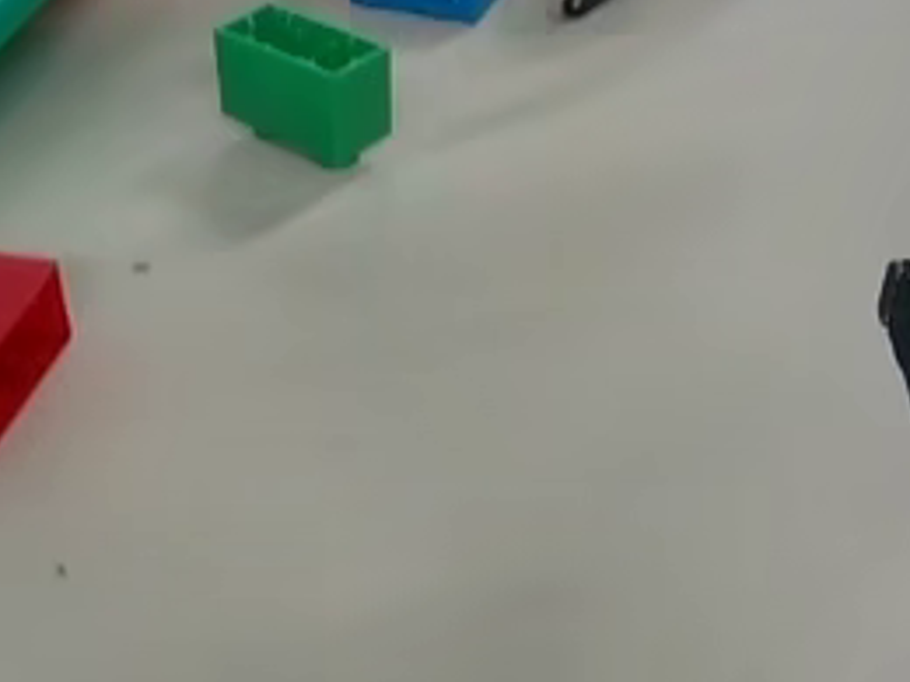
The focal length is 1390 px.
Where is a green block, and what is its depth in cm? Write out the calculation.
Pixel: (302, 82)
Opposite edges: (216, 47), (390, 122)
Apparent span = √((390 - 216)² + (122 - 47)²) = 189 px
Physical span ≈ 3.8 cm
Distance = focal length × physical span / apparent span = 1390 × 3.8 / 189 = 27.9 cm
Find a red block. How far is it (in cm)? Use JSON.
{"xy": [8, 334], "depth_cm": 20.6}
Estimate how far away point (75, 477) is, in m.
0.199
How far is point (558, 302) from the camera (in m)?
0.226
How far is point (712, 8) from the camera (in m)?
0.309
